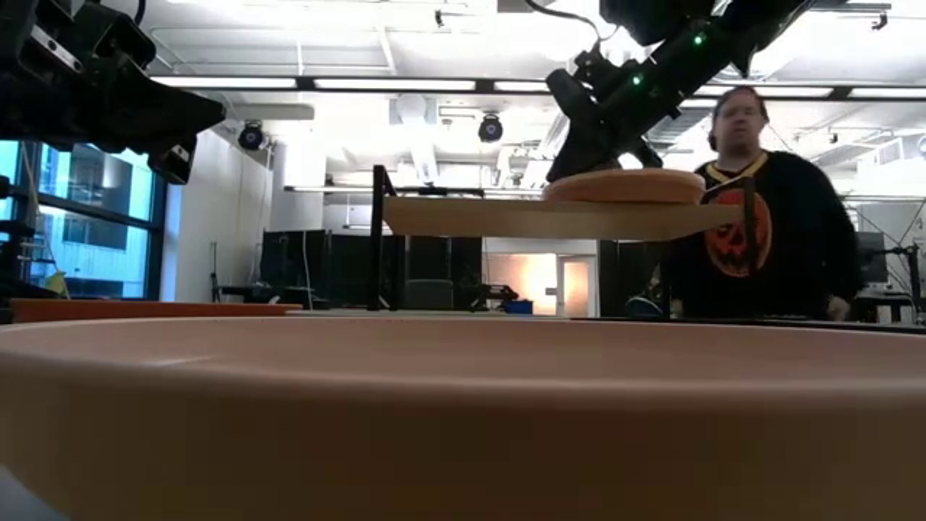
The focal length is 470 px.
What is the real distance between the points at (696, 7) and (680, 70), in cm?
7.4
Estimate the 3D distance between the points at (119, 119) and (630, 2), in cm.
44.8
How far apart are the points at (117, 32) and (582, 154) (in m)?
0.426
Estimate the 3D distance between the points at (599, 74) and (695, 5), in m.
0.103
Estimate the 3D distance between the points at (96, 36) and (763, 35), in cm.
56.5
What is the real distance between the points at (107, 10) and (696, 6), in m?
0.512
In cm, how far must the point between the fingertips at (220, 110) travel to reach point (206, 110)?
1.1
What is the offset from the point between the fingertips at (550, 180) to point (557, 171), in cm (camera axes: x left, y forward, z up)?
-0.5, -1.6, 0.7
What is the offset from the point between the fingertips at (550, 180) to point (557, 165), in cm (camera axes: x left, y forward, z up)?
-0.5, -1.5, 1.4
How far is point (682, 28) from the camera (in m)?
0.436
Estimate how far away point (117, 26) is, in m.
0.380
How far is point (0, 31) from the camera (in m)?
0.285
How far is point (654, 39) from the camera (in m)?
0.461
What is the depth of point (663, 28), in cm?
44.9
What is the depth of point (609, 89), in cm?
48.5
